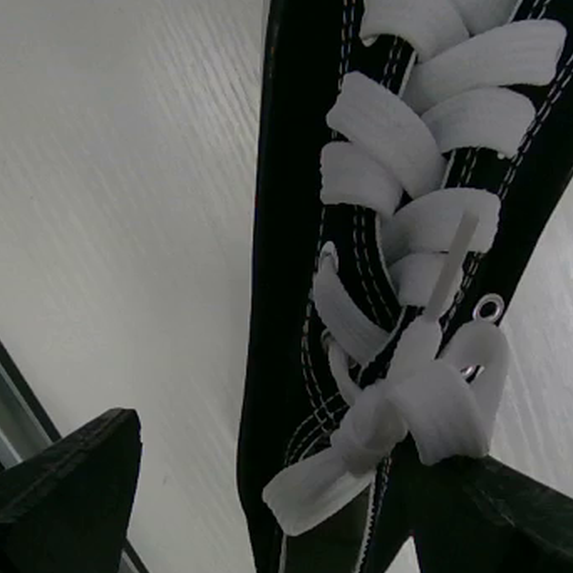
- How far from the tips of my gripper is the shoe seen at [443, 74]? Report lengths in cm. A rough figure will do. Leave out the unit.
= 8
